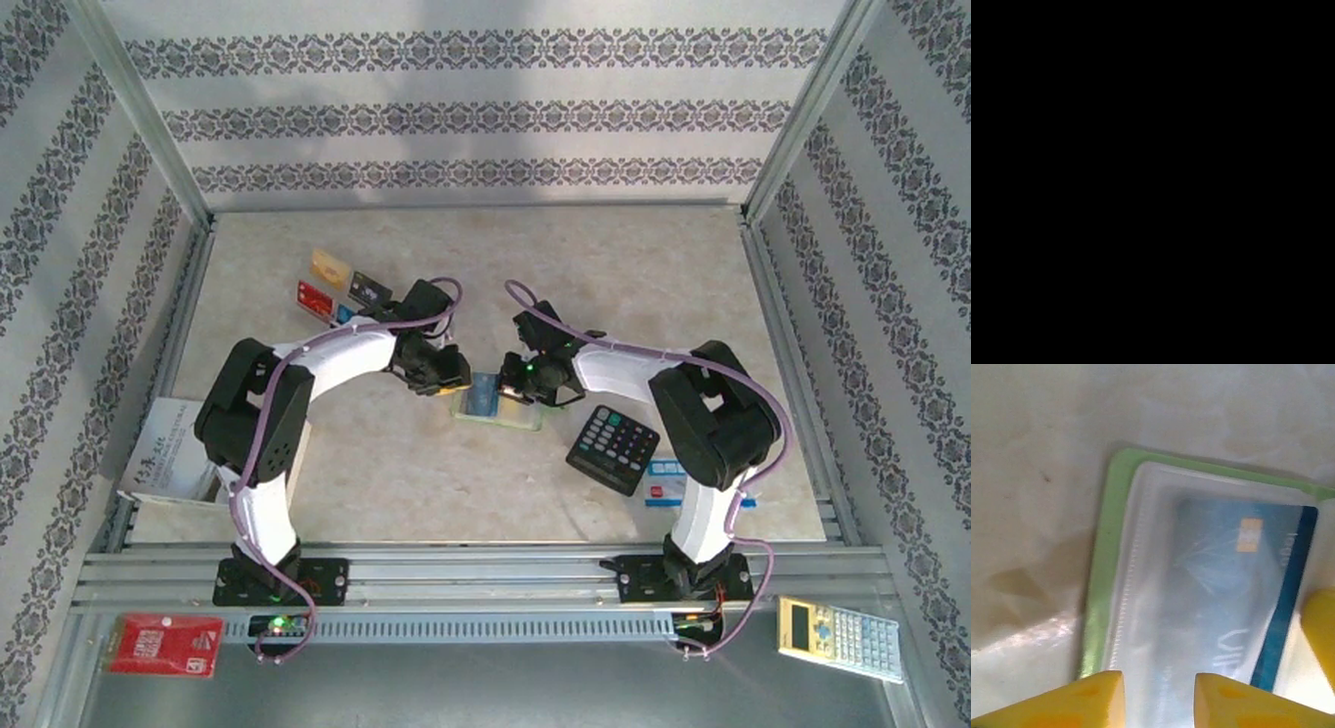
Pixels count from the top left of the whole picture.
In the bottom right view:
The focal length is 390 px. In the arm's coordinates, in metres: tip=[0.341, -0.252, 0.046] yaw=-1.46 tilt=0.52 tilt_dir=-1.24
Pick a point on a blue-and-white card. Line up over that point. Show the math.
Blue-and-white card: pixel (1231, 578)
Spot straight below the gripper: (1119, 641)
Gap right in the image ≈ 0.037 m
Gap up in the image ≈ 0.014 m
Image right, in the arm's axes = (cos(yaw), sin(yaw)) = (cos(-1.46), sin(-1.46)) = (0.111, -0.994)
Image up, in the arm's axes = (-sin(yaw), cos(yaw)) = (0.994, 0.111)
Move = gap right × image right + gap up × image up = 0.037 × (0.111, -0.994) + 0.014 × (0.994, 0.111) = (0.018, -0.035) m
Target = tip + move = (0.341, -0.252) + (0.018, -0.035) = (0.359, -0.287) m
Distance to move = √(0.018² + (-0.035)²) = 0.039 m
Lined up before moving (within 0.02 m)? 0.039 ≥ 0.02, so no
